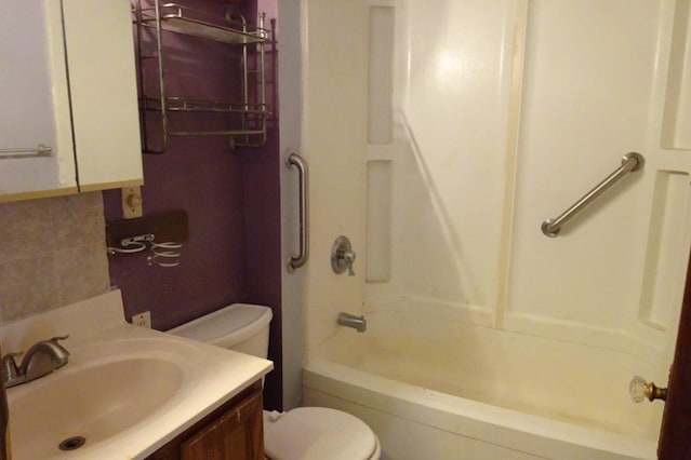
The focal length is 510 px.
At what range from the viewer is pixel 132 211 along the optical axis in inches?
56.1

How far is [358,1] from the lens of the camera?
205 centimetres

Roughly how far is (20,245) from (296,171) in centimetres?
88

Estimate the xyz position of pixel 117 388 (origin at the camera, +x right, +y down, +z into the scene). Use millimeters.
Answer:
(-555, 385, 1242)

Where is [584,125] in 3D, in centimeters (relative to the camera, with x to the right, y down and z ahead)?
(90, -39, 193)

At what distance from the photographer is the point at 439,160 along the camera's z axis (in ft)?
7.24

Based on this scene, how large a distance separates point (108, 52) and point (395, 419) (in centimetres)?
140

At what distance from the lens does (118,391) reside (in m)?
1.24

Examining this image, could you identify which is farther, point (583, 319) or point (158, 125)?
point (583, 319)

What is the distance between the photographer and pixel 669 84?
1.77 metres

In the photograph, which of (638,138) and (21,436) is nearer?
(21,436)

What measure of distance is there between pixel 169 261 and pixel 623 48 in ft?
5.69

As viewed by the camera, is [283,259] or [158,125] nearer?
[158,125]

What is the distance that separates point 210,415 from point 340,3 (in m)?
1.54

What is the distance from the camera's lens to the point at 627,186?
1.89m

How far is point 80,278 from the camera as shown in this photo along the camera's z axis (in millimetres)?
1322

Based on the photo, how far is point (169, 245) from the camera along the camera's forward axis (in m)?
1.56

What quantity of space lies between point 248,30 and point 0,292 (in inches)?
40.8

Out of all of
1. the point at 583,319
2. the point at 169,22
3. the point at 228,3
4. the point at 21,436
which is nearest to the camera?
the point at 21,436

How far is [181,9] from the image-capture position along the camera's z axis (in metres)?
1.38

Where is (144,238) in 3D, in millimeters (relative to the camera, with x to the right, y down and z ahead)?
(-578, 23, 1467)

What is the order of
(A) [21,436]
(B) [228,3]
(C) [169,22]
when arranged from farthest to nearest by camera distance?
(B) [228,3] → (C) [169,22] → (A) [21,436]

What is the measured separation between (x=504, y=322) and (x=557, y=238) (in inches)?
16.6
